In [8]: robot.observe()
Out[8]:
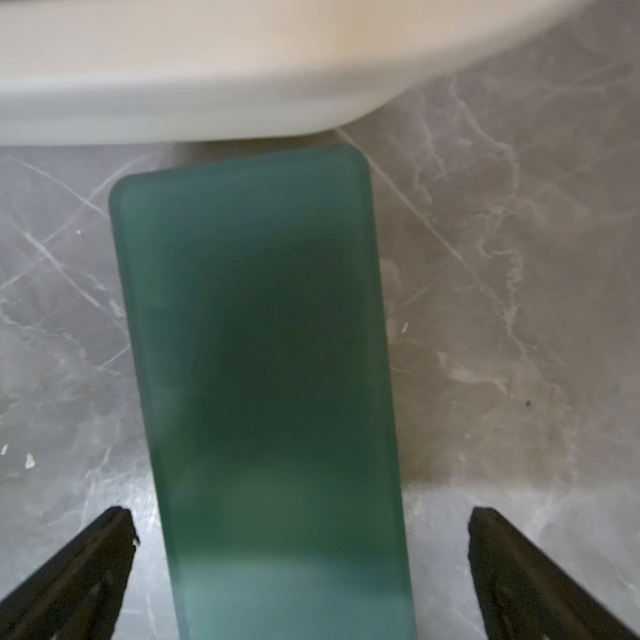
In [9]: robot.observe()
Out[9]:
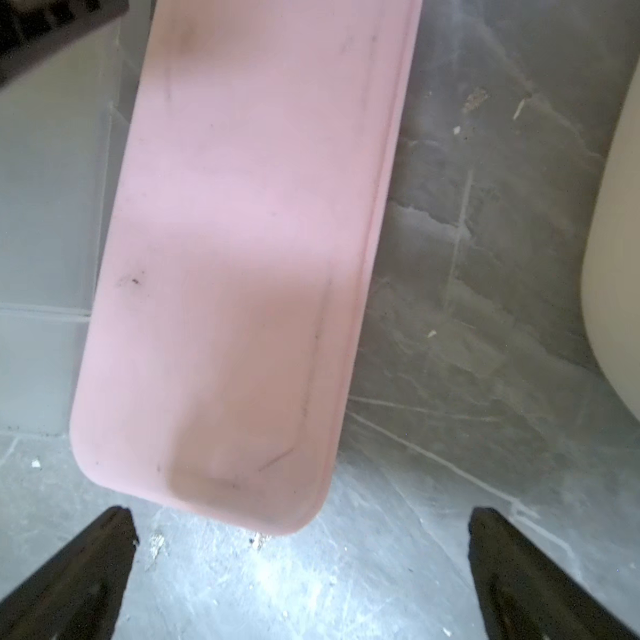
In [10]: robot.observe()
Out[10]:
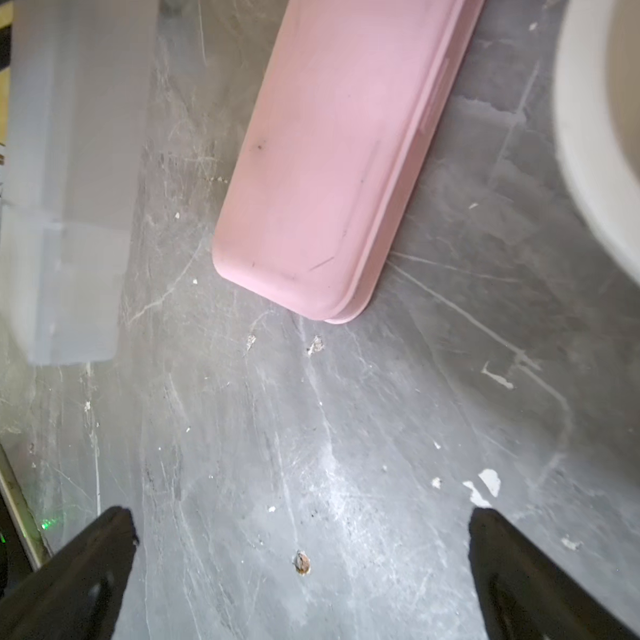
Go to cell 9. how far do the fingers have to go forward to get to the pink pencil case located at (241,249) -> 5.1 centimeters
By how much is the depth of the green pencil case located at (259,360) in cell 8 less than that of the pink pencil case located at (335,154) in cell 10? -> 6.7 centimeters
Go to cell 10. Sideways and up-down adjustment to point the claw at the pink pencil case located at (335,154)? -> right: 1.9 centimeters and up: 7.8 centimeters
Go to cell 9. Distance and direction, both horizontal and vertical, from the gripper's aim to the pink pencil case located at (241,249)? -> left: 1.7 centimeters and up: 5.5 centimeters
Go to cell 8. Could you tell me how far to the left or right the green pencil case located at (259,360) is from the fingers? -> left: 0.9 centimeters
